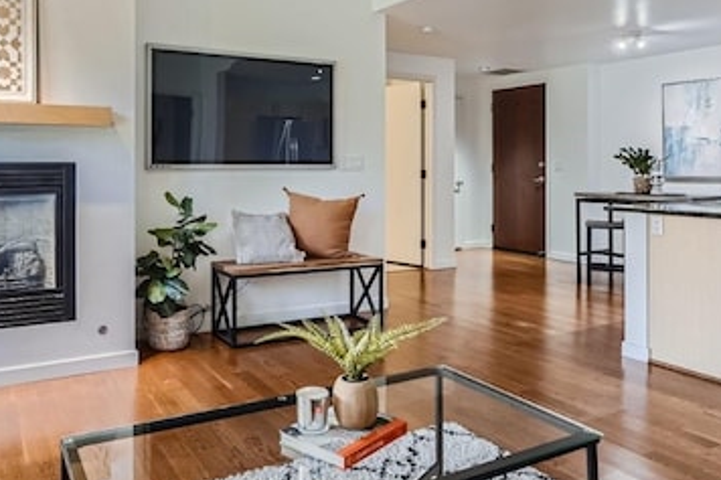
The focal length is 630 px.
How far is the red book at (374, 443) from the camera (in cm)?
158.3
